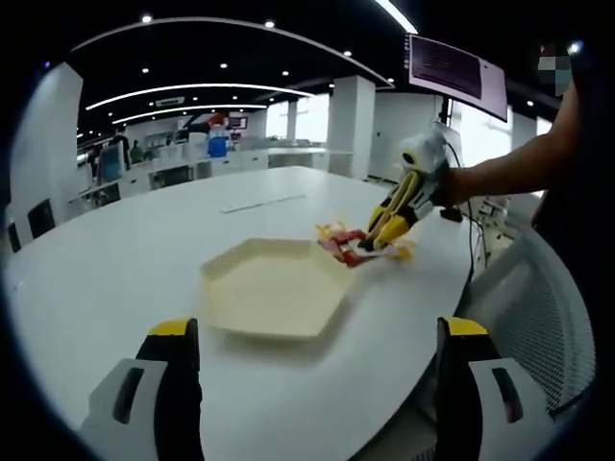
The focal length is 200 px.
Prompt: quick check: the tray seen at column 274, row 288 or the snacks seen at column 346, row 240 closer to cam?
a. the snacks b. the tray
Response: b.

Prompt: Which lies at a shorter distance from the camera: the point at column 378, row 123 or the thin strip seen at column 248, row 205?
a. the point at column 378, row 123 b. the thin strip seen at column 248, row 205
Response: b.

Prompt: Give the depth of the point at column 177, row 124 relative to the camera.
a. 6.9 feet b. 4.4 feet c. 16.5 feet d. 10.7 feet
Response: c.

